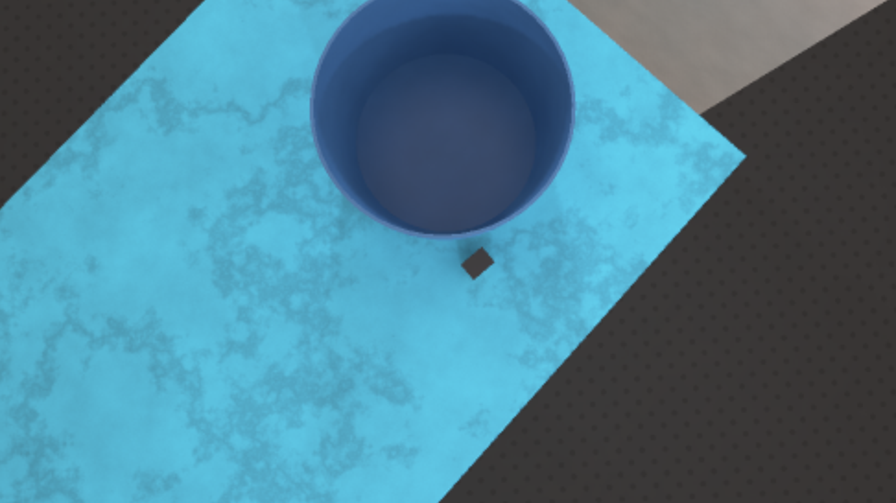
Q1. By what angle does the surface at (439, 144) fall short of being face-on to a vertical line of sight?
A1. 0 degrees

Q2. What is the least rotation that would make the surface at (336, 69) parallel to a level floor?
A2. 89 degrees

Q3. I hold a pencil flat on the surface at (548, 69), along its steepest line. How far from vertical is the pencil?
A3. 1 degree

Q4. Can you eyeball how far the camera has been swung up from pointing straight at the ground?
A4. 1 degree

